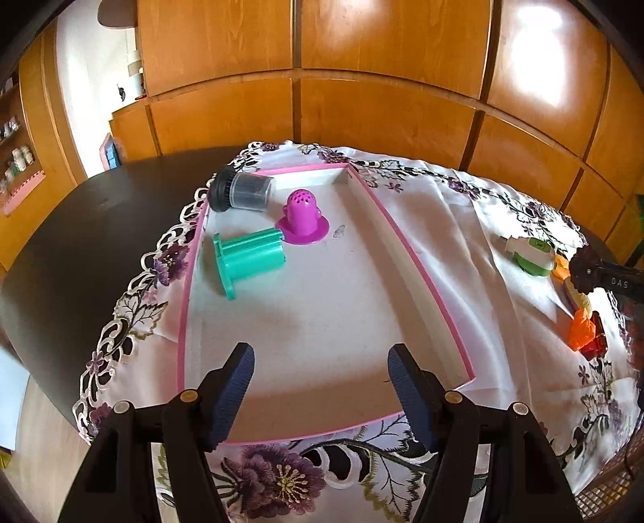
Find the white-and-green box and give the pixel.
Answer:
(533, 255)

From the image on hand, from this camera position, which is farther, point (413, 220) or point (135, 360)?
point (413, 220)

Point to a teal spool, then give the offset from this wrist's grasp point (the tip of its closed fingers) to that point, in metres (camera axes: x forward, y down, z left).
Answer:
[245,257], offset (0.067, -0.054, 0.061)

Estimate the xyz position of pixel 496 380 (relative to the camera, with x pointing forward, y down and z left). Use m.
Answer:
(0.157, 0.083, -0.148)

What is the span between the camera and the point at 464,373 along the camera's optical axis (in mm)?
139

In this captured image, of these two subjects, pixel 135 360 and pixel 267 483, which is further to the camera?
pixel 135 360

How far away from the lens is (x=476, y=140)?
398mm

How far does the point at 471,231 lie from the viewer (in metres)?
0.286

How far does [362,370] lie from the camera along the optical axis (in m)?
0.167

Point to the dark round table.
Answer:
(93, 225)

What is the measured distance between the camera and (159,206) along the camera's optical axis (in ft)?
1.036

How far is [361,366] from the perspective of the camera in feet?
0.554

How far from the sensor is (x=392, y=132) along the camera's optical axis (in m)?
0.433

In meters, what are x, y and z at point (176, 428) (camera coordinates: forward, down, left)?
(0.053, 0.042, 0.041)

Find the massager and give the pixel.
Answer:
[585, 271]

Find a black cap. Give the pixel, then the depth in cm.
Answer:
[221, 189], 25.0 cm

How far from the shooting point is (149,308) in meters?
0.199

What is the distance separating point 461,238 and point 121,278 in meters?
0.419

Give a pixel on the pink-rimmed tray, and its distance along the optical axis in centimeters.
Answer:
[423, 277], 19.0 centimeters

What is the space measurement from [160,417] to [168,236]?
0.268 meters

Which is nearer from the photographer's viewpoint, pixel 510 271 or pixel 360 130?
pixel 510 271

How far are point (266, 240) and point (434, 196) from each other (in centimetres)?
26.9

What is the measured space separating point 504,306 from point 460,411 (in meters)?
0.213
